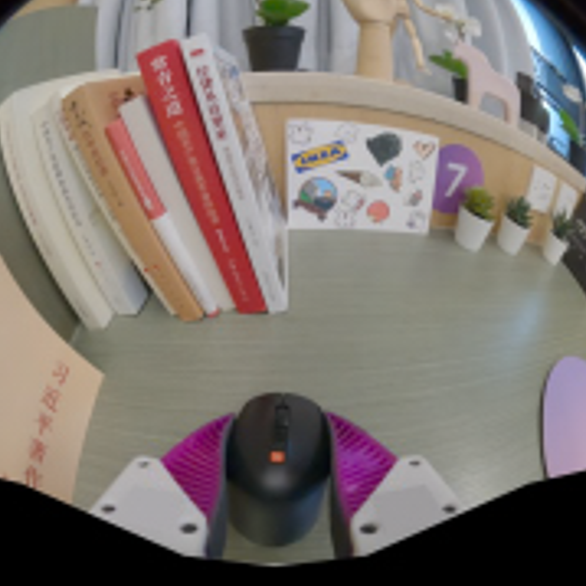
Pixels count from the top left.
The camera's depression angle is 44°.
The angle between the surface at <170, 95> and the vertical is 1°.
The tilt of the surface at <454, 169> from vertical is 3°.
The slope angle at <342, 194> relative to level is 80°.
